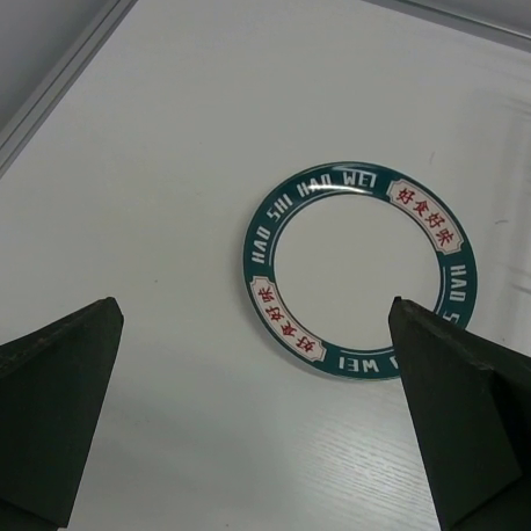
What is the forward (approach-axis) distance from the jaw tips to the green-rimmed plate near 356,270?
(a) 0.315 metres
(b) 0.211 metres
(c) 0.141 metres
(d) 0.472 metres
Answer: (c)
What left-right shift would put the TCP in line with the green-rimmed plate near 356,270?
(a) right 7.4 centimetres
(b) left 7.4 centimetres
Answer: (a)
